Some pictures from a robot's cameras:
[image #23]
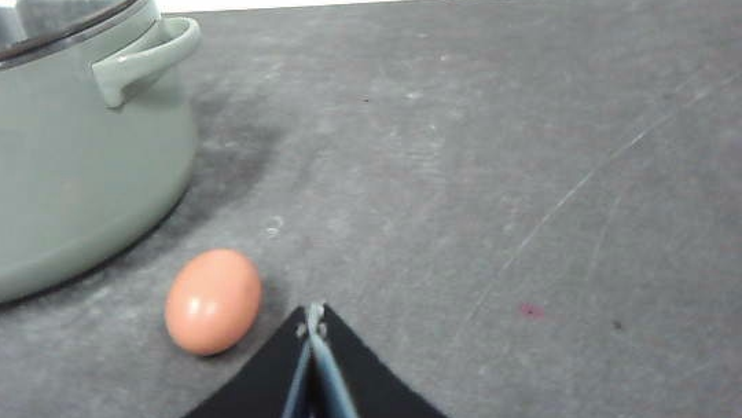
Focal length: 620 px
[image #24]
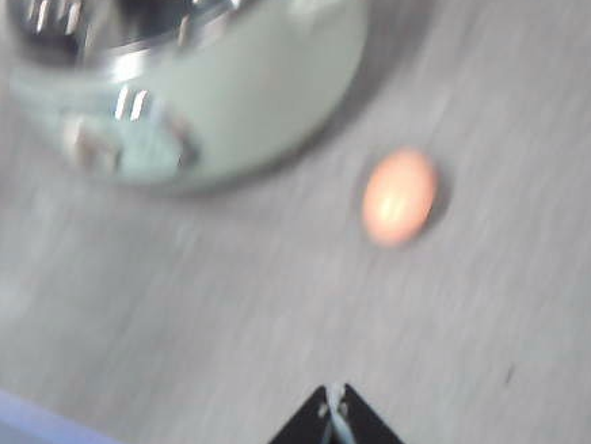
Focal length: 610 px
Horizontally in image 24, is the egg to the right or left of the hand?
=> right
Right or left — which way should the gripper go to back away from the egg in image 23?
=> right
